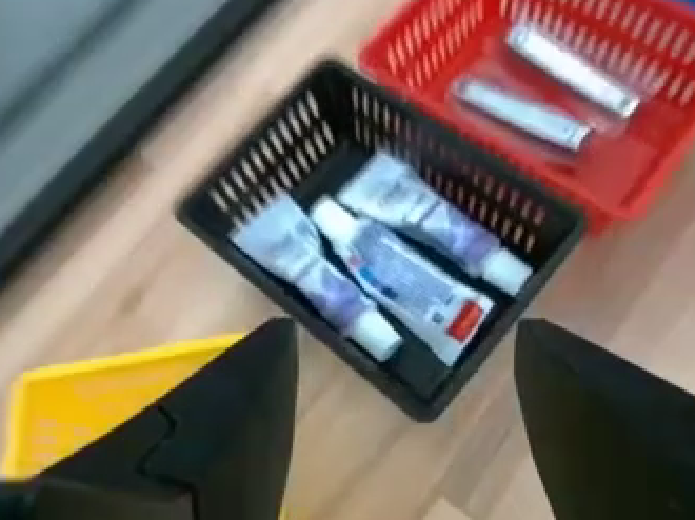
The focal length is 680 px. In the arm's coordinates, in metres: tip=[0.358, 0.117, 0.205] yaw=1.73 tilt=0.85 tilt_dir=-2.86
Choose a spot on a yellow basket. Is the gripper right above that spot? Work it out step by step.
Yellow basket: at (74, 398)
Spot straight below the gripper: (440, 509)
Gap right in the picture ≈ -0.156 m
Gap up in the picture ≈ 0.043 m
Picture right, in the arm's axes = (cos(yaw), sin(yaw)) = (cos(1.73), sin(1.73)) = (-0.159, 0.987)
Picture up, in the arm's axes = (-sin(yaw), cos(yaw)) = (-0.987, -0.159)
Move = gap right × picture right + gap up × picture up = -0.156 × (-0.159, 0.987) + 0.043 × (-0.987, -0.159) = (-0.018, -0.161) m
New position = tip + move = (0.358, 0.117) + (-0.018, -0.161) = (0.340, -0.044) m
Distance to move = √((-0.018)² + (-0.161)²) = 0.162 m
Lined up (within 0.02 m)? 0.162 ≥ 0.02, so no
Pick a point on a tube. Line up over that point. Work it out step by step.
Tube: at (274, 238)
Spot straight below the gripper: (440, 509)
Gap right in the picture ≈ -0.074 m
Gap up in the picture ≈ 0.126 m
Picture right, in the arm's axes = (cos(yaw), sin(yaw)) = (cos(1.73), sin(1.73)) = (-0.159, 0.987)
Picture up, in the arm's axes = (-sin(yaw), cos(yaw)) = (-0.987, -0.159)
Move = gap right × picture right + gap up × picture up = -0.074 × (-0.159, 0.987) + 0.126 × (-0.987, -0.159) = (-0.113, -0.093) m
New position = tip + move = (0.358, 0.117) + (-0.113, -0.093) = (0.245, 0.024) m
Distance to move = √((-0.113)² + (-0.093)²) = 0.146 m
Lined up to begin with (within 0.02 m)? 0.146 ≥ 0.02, so no
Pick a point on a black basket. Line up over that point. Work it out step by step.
Black basket: at (340, 121)
Spot straight below the gripper: (440, 509)
Gap right in the picture ≈ -0.041 m
Gap up in the picture ≈ 0.192 m
Picture right, in the arm's axes = (cos(yaw), sin(yaw)) = (cos(1.73), sin(1.73)) = (-0.159, 0.987)
Picture up, in the arm's axes = (-sin(yaw), cos(yaw)) = (-0.987, -0.159)
Move = gap right × picture right + gap up × picture up = -0.041 × (-0.159, 0.987) + 0.192 × (-0.987, -0.159) = (-0.183, -0.071) m
New position = tip + move = (0.358, 0.117) + (-0.183, -0.071) = (0.175, 0.046) m
Distance to move = √((-0.183)² + (-0.071)²) = 0.196 m
Lined up to begin with (within 0.02 m)? 0.196 ≥ 0.02, so no
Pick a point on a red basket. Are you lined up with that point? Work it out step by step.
Red basket: at (668, 49)
Spot straight below the gripper: (440, 509)
Gap right in the picture ≈ 0.125 m
Gap up in the picture ≈ 0.204 m
Picture right, in the arm's axes = (cos(yaw), sin(yaw)) = (cos(1.73), sin(1.73)) = (-0.159, 0.987)
Picture up, in the arm's axes = (-sin(yaw), cos(yaw)) = (-0.987, -0.159)
Move = gap right × picture right + gap up × picture up = 0.125 × (-0.159, 0.987) + 0.204 × (-0.987, -0.159) = (-0.221, 0.091) m
New position = tip + move = (0.358, 0.117) + (-0.221, 0.091) = (0.137, 0.208) m
Distance to move = √((-0.221)² + 0.091²) = 0.239 m
Lined up (within 0.02 m)? 0.239 ≥ 0.02, so no
